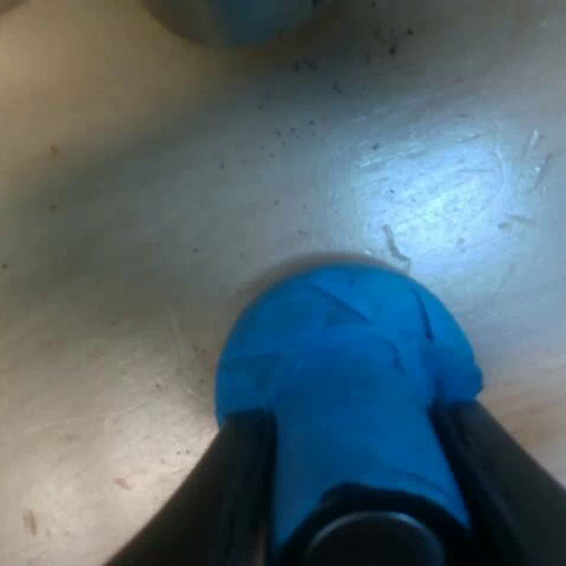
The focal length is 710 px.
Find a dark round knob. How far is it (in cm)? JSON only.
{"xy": [374, 540], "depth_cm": 8.2}
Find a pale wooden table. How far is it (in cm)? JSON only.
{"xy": [112, 236], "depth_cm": 13.6}
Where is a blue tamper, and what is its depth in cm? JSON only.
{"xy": [343, 353], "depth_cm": 11.5}
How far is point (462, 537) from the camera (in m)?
0.08
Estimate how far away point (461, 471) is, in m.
0.09
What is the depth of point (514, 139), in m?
0.14
